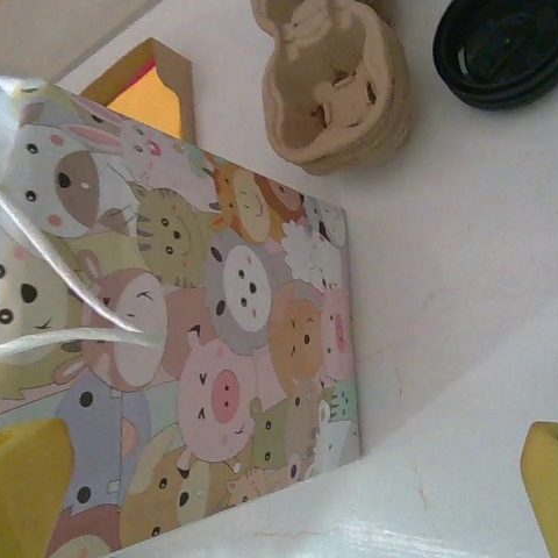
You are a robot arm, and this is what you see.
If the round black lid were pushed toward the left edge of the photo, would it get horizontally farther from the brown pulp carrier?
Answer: No
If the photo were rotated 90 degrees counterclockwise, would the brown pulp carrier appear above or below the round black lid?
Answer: Below
